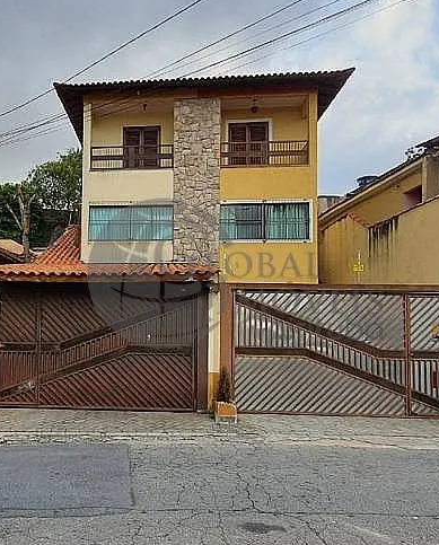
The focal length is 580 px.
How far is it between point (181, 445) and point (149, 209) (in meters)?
12.3

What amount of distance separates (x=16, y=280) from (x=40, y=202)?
25.4 m

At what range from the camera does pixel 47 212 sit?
114 feet

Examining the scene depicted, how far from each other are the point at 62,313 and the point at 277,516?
6.75 m

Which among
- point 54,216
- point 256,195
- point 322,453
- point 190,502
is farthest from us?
point 54,216

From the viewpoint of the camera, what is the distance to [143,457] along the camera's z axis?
7.23 m

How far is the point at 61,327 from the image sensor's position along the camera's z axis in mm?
10710

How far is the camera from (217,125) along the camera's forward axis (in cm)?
1921

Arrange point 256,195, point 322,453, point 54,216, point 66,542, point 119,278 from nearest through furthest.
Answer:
1. point 66,542
2. point 322,453
3. point 119,278
4. point 256,195
5. point 54,216

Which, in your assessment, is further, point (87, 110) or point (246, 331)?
point (87, 110)

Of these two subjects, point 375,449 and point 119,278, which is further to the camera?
point 119,278

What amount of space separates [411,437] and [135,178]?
528 inches

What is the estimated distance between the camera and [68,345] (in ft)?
35.0

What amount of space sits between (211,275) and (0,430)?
4.17 meters

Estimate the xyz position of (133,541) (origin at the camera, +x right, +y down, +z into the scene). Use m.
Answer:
(-0.65, 2.04, 4.41)

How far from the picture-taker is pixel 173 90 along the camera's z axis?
19.5 metres

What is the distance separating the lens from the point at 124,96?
19767 mm

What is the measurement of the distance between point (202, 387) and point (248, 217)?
9.42m

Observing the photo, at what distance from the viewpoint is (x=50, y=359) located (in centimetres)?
1063

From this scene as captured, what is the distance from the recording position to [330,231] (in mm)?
22452

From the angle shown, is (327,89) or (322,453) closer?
(322,453)

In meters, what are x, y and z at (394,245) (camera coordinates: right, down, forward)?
(5.00, -0.78, 16.38)

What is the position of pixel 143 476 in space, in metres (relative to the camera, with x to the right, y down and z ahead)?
(-0.82, 2.22, 6.31)
